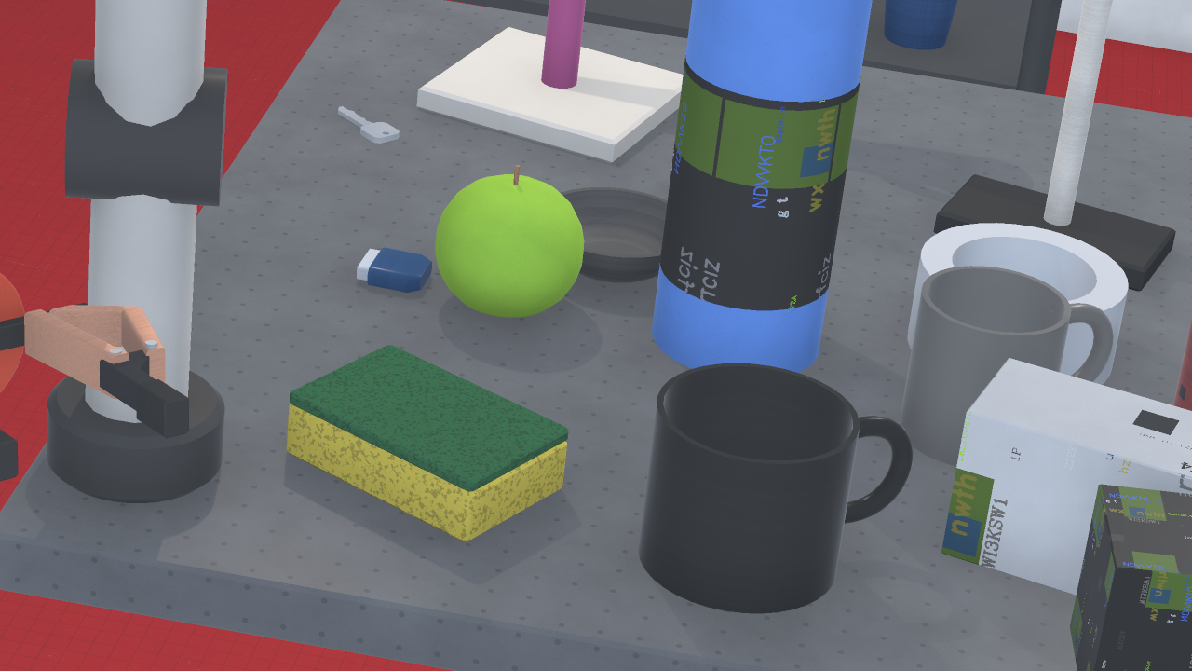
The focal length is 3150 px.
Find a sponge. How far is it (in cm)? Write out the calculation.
Pixel: (426, 442)
Opposite edges: (304, 384), (543, 497)
Apparent span = sqrt((543 - 304)**2 + (497 - 384)**2) = 264 px
Real span ~ 12.5 cm
Distance = focal length * real span / apparent span = 3150 * 12.5 / 264 = 149.1 cm
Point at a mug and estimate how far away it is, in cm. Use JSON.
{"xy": [978, 353], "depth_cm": 152.2}
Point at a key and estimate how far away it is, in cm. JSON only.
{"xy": [371, 129], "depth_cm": 182.7}
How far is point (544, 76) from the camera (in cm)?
188.1
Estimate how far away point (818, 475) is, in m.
1.39
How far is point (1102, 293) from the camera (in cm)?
163.0
